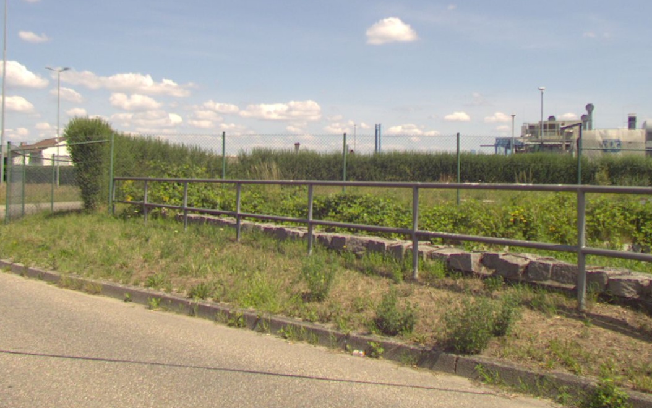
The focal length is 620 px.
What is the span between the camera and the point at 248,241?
9390mm

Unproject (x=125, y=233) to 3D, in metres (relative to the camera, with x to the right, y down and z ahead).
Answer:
(-3.76, 0.53, 11.48)

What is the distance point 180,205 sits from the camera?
42.9ft

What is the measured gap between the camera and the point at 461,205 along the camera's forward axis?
14782mm

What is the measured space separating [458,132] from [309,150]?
17575 millimetres

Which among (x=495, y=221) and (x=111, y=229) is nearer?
(x=111, y=229)

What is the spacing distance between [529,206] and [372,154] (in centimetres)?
1851

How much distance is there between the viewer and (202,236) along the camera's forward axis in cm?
1006

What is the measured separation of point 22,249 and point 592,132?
72558mm

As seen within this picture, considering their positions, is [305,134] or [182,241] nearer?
[182,241]

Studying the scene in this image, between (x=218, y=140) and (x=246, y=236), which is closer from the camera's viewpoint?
(x=246, y=236)

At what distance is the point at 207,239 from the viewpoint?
9860 mm

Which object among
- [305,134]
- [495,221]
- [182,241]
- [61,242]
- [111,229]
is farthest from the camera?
[305,134]

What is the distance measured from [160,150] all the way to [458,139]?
13.0 m

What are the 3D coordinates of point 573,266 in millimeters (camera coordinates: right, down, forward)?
(4621, 1107, 11965)

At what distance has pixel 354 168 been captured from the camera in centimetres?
3257

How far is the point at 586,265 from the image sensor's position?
11.8 metres

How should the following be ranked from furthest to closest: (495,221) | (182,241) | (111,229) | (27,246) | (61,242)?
(495,221), (111,229), (61,242), (27,246), (182,241)

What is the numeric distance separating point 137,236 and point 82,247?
1.00 metres

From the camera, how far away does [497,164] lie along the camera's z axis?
32733 mm

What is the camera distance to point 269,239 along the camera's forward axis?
366 inches

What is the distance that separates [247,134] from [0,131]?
19.2m

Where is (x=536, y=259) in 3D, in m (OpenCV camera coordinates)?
(4.20, 1.06, 12.76)
